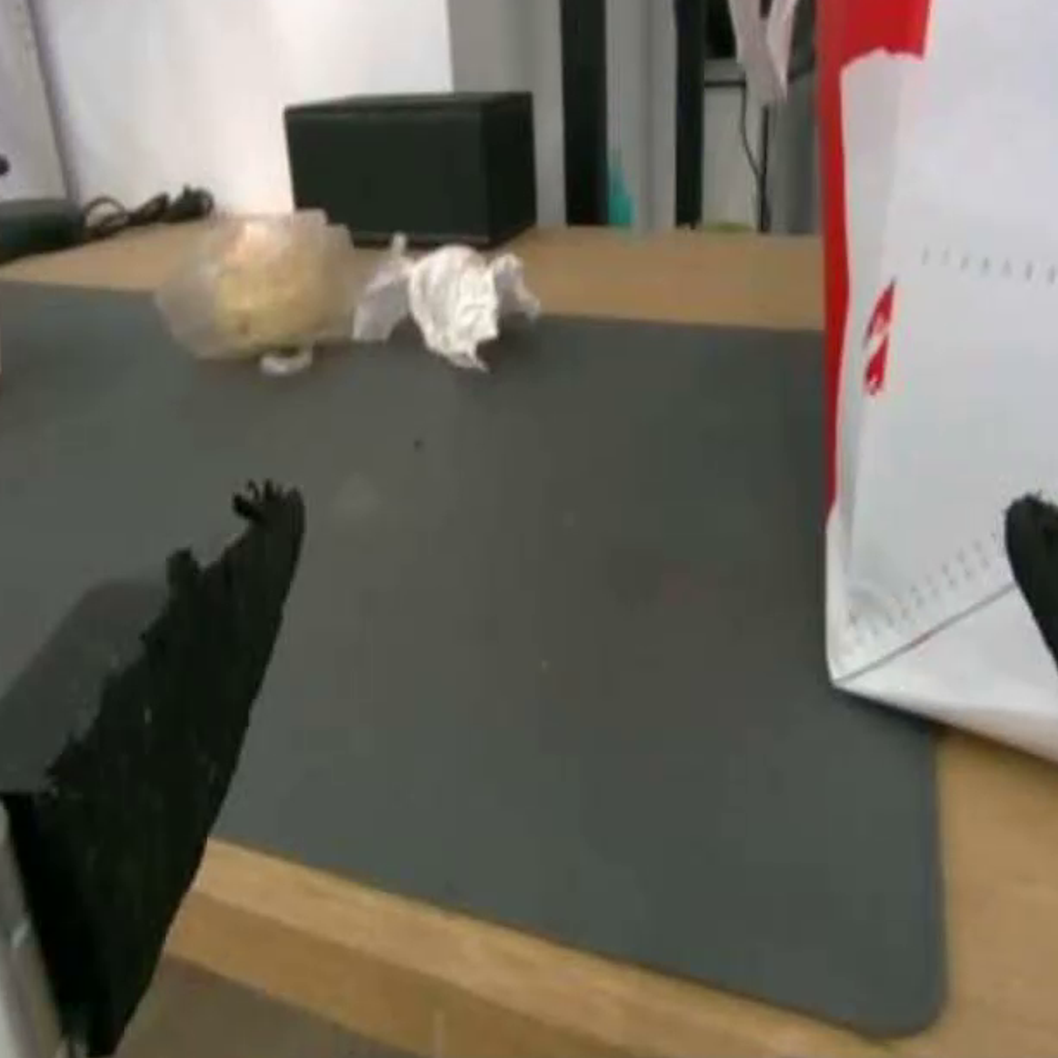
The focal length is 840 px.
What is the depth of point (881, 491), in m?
0.23
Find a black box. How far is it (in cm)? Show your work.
Location: (434, 168)
Edge pixels: (292, 176), (533, 167)
Apparent size = √((533 − 292)² + (176 − 167)²) = 241 px
Physical size ≈ 22.4 cm
Distance = focal length × physical size ÷ apparent size = 840 × 22.4 ÷ 241 = 78.1 cm
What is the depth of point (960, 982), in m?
0.17
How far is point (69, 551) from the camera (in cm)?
33.4
